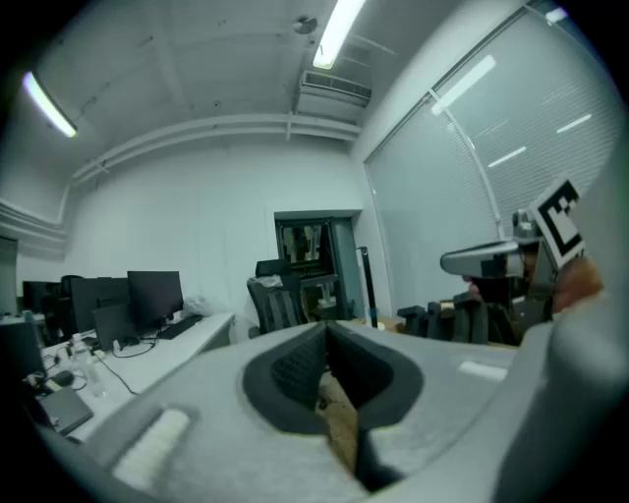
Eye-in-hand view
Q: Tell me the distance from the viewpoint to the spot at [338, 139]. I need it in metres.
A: 2.057 m.
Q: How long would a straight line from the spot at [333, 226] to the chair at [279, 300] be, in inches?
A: 49.0 in.
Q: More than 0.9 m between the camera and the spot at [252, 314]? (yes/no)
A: Yes.
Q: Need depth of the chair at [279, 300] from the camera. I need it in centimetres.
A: 120.4 cm.
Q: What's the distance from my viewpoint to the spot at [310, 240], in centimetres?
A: 223.2 cm.
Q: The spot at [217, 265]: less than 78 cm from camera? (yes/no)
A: No.
